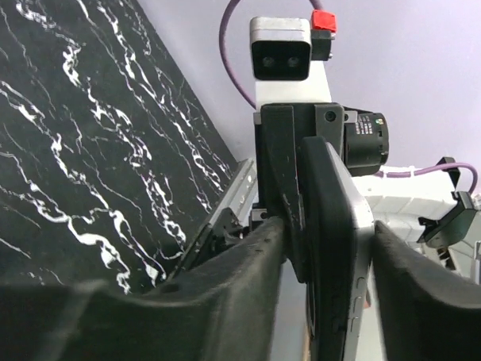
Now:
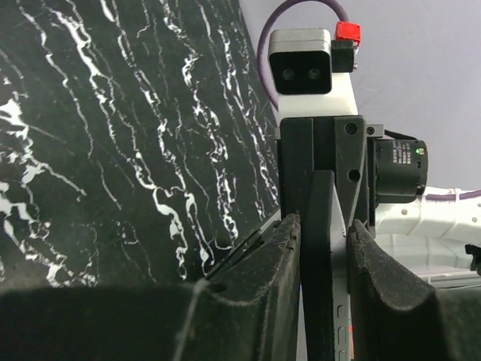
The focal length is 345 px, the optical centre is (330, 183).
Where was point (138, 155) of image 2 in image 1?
[33, 187]
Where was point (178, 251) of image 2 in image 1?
[120, 277]
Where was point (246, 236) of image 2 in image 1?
[195, 235]
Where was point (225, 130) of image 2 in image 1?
[139, 127]
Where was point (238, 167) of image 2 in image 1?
[167, 164]
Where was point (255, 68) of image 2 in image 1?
[158, 45]
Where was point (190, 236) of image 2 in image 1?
[130, 256]
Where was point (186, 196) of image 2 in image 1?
[113, 215]
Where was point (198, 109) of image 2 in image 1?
[98, 112]
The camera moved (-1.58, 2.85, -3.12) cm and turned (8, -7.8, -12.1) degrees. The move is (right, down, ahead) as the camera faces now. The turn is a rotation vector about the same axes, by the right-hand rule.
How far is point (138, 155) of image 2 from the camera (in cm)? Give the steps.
Same point in image 1: (33, 187)
Lens distortion: too large to triangulate
Estimated depth ≈ 38.9 cm
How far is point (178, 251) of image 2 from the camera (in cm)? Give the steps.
Same point in image 1: (120, 277)
Lens distortion: small
With the camera's turn undone = (120, 277) rotated by (-8, 7.8, 12.1) degrees = (154, 281)
Shift in y = 281 - 251 = 30 px
Pixels from centre = 281 - 183 = 98 px
Depth = (focal length * move down - pixels from centre * move ahead) / shift = (345 * 2.85 - 98 * (-3.12)) / 30 = (983.25 - (-305.76)) / 30 = 1289.01 / 30 = 43.0 cm
